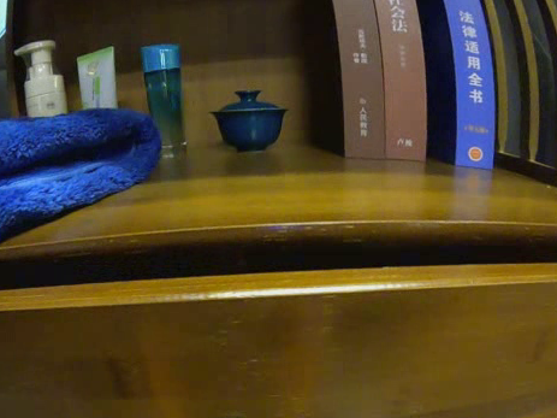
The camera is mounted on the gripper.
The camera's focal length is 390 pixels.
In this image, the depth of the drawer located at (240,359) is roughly 11.1 cm.
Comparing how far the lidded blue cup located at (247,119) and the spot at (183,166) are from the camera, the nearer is the spot at (183,166).
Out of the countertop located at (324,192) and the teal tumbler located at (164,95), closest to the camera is the countertop.
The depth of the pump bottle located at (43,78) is 36.3 cm.
